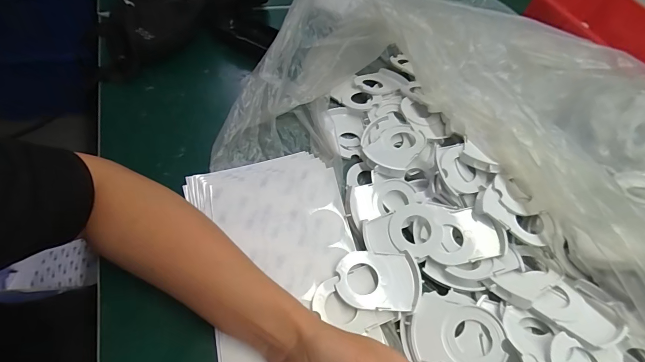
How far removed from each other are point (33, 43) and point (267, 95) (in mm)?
1169

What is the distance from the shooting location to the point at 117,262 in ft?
0.929

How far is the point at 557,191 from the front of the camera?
0.329 m

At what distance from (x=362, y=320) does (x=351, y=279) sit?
0.038 m

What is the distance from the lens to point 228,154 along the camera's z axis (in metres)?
0.387

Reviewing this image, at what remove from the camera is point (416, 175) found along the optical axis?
1.296 ft

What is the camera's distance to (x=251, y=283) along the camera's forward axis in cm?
27.0

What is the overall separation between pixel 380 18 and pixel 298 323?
40.3cm

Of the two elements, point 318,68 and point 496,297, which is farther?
point 318,68

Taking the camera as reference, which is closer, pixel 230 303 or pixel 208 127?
pixel 230 303

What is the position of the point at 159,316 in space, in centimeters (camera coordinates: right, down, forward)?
(-14.1, 11.8, 29.0)

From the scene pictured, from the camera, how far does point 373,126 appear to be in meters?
0.423

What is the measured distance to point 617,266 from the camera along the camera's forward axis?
0.316m

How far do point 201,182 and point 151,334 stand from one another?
150mm

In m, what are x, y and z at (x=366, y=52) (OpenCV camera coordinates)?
(0.065, -0.190, 0.495)

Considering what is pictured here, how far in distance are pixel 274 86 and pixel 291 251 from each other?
20.4cm

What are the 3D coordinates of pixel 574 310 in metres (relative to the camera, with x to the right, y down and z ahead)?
(0.220, 0.113, 0.293)

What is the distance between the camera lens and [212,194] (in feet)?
1.162

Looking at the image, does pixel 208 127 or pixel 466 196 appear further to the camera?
pixel 208 127

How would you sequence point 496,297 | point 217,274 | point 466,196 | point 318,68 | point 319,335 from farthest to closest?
point 318,68 → point 466,196 → point 496,297 → point 217,274 → point 319,335

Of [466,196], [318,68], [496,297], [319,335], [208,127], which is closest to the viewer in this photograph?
[319,335]

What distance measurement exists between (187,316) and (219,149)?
17.9 cm

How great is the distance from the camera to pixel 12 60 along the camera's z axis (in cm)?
110.5
